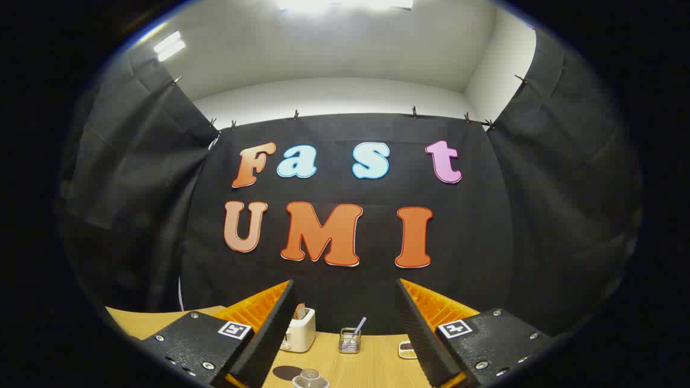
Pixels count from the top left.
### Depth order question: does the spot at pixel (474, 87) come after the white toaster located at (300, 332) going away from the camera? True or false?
true

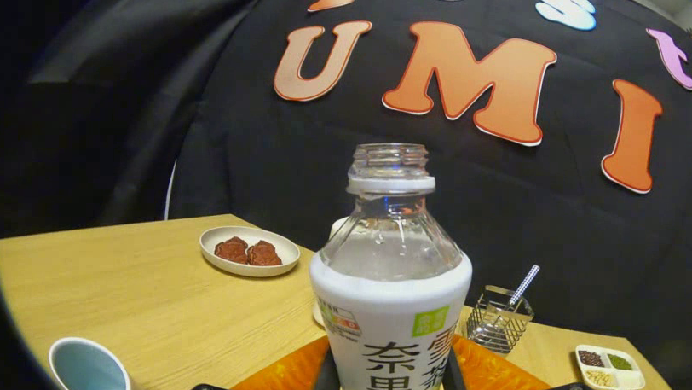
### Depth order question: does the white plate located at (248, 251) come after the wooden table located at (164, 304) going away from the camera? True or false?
true

